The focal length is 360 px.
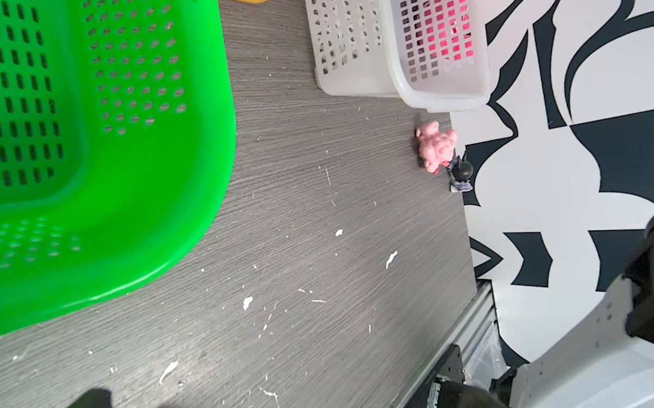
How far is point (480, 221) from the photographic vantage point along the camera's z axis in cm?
75.1

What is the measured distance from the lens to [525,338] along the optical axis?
0.75m

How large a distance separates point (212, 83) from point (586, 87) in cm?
65.8

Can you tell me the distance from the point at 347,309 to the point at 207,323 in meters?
0.17

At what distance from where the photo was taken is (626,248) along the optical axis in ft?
2.09

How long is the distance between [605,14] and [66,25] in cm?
70.5

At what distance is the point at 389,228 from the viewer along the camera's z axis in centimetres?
47.1

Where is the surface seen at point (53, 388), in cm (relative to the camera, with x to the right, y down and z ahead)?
(-14.7, 9.3, 17.2)

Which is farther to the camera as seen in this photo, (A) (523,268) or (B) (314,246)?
(A) (523,268)

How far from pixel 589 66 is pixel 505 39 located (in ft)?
0.42

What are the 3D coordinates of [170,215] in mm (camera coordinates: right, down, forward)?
(-64, 4, 139)

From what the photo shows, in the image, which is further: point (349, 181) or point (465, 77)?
point (465, 77)

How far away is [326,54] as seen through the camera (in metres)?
0.35

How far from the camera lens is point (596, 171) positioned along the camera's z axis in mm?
635

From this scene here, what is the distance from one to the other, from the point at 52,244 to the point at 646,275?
379mm

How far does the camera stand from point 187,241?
0.14 m

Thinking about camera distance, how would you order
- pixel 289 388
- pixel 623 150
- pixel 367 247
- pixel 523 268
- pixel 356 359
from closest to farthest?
pixel 289 388
pixel 356 359
pixel 367 247
pixel 623 150
pixel 523 268

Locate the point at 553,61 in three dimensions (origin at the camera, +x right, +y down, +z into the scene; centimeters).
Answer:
(35.6, -21.5, 63.9)

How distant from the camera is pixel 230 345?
26.5 cm

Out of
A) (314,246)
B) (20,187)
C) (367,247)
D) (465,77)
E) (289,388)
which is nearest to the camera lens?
(20,187)

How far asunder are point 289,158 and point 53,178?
0.643 feet

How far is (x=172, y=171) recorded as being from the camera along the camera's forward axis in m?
0.15
